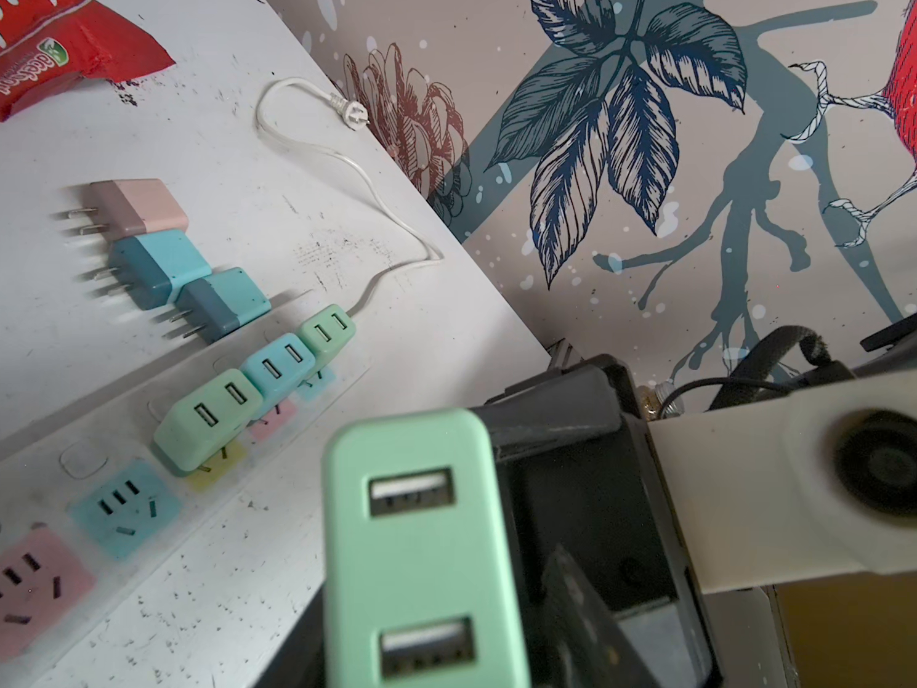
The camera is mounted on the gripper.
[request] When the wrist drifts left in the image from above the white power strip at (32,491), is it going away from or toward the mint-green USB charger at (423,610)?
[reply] Away from
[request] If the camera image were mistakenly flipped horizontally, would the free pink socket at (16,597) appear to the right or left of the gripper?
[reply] Right
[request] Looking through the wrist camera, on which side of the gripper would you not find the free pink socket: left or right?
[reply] Right
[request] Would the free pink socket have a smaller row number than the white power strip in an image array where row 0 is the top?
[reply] No
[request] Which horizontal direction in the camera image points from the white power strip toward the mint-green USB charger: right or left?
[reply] Right
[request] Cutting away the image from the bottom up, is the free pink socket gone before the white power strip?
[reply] Yes
